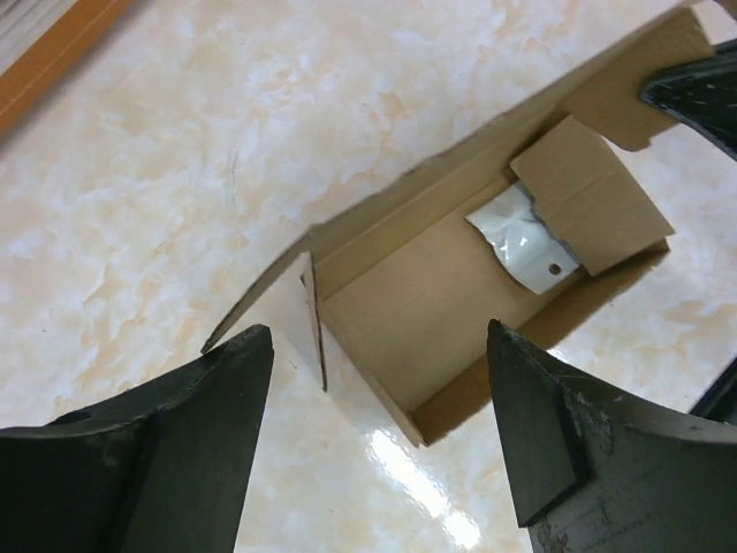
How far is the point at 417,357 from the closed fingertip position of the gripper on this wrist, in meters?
0.131

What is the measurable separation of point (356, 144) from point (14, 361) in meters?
0.243

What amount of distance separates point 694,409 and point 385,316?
0.209 m

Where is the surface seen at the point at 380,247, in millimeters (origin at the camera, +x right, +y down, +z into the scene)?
(4, -17, 261)

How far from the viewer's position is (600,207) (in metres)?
0.257

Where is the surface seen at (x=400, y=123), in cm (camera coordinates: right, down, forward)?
(1.7, -10.3, 30.1)

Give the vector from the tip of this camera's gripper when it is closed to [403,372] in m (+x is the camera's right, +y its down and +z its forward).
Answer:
(0.017, 0.039, 0.123)

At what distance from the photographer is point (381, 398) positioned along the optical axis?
0.252 metres

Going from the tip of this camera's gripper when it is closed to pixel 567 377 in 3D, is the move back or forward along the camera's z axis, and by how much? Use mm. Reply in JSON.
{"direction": "back", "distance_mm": 53}

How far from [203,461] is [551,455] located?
7.2cm

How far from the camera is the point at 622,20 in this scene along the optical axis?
327 mm

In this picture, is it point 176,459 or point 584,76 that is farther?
point 584,76

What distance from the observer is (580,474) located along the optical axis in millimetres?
78

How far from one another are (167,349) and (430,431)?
0.525 feet

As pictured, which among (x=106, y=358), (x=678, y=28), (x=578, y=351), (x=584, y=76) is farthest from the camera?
(x=578, y=351)

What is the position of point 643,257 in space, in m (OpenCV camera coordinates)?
(0.156, -0.011, 0.259)

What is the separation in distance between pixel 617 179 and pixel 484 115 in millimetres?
101

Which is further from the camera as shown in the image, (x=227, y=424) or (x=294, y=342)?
(x=294, y=342)

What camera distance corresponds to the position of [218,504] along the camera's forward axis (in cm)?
10.1

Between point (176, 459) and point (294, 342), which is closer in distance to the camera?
point (176, 459)

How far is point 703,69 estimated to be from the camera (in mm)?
179

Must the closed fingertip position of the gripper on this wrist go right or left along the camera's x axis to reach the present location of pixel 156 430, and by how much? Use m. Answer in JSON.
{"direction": "left", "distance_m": 0.037}

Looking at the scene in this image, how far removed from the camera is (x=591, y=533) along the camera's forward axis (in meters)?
0.076

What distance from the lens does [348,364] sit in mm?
273

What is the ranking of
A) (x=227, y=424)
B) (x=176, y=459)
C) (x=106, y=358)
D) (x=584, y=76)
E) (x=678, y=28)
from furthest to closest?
(x=106, y=358) → (x=584, y=76) → (x=678, y=28) → (x=227, y=424) → (x=176, y=459)

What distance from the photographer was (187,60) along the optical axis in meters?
0.296
